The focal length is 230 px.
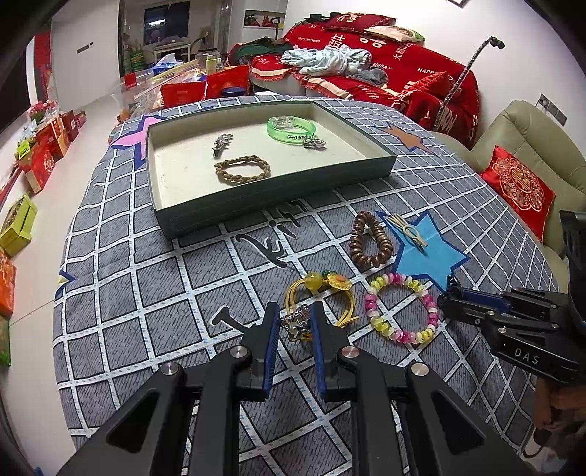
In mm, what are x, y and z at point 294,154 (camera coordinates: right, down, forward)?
(-1, -126, 277)

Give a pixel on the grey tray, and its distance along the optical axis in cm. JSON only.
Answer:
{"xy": [278, 203], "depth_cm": 21.9}

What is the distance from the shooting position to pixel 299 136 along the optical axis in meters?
0.290

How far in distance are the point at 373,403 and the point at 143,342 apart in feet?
0.491

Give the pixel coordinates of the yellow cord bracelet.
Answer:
[322,293]

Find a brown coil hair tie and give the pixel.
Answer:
(370, 240)

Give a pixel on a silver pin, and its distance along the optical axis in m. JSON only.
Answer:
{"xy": [222, 144], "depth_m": 0.268}

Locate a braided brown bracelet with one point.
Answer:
(242, 169)

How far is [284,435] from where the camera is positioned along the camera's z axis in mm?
105

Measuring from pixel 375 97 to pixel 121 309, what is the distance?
141.3cm

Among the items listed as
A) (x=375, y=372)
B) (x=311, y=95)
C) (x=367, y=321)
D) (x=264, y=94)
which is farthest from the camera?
(x=264, y=94)

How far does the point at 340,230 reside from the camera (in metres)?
0.212

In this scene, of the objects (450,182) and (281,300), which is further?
(450,182)

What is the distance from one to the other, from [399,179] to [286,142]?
17.0 centimetres

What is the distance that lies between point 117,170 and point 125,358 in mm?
254

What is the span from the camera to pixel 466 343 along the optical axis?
15.5 cm

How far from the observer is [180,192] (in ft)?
0.695

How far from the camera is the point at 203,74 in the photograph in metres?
0.747

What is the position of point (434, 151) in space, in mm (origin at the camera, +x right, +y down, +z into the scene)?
(325, -232, 419)

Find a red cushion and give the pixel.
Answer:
(518, 187)

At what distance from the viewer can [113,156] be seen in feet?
0.817

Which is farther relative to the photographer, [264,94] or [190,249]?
[264,94]

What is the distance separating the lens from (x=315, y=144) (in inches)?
11.58
